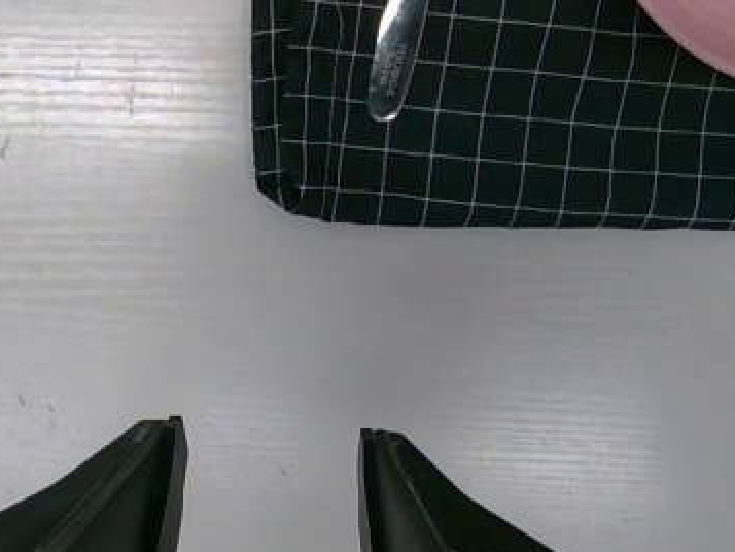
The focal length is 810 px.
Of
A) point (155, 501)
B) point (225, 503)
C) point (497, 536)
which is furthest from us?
point (225, 503)

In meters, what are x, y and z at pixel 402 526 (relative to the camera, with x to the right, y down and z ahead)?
(0.004, 0.032, 0.101)

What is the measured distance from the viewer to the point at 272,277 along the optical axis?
0.32 m

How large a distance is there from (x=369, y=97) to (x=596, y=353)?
140 millimetres

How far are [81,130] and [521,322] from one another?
187mm

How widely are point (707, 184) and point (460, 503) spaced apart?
10.04 inches

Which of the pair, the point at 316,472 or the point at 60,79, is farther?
the point at 316,472

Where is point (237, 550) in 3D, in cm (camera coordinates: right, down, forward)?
(-5.7, 12.0, 34.1)

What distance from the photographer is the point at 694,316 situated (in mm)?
344

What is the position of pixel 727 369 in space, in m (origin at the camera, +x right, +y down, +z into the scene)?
(0.151, 0.040, 0.351)

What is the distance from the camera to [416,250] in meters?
0.32

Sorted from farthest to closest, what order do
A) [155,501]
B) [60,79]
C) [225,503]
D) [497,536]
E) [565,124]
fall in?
[225,503]
[565,124]
[60,79]
[155,501]
[497,536]

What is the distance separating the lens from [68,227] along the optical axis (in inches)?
11.87

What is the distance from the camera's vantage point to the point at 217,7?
0.29 meters

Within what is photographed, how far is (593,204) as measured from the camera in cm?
31.8

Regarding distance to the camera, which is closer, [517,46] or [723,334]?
[517,46]

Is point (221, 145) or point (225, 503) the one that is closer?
point (221, 145)

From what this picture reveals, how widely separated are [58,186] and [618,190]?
21.1cm

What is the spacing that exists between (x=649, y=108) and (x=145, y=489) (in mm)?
257

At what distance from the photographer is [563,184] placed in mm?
315

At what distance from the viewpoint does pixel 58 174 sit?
0.975 feet

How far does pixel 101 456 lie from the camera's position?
0.399ft

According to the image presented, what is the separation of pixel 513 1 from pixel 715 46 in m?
0.07
